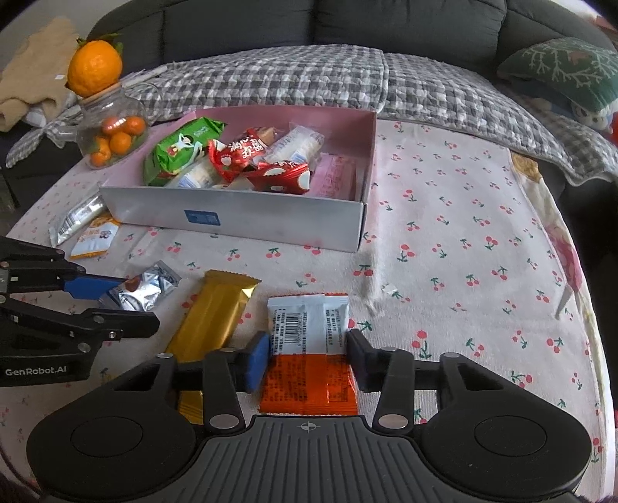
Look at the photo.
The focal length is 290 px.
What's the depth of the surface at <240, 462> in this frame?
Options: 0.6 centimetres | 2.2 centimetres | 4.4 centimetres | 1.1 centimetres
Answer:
4.4 centimetres
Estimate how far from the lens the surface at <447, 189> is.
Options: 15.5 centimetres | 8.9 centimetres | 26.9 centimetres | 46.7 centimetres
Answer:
26.9 centimetres
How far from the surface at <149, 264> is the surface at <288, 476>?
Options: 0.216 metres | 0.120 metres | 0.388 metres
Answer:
0.216 metres
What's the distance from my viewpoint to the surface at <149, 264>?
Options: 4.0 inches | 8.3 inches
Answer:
8.3 inches
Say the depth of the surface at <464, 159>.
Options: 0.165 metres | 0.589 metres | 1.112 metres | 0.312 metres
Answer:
0.312 metres
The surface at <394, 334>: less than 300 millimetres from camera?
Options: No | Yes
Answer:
Yes
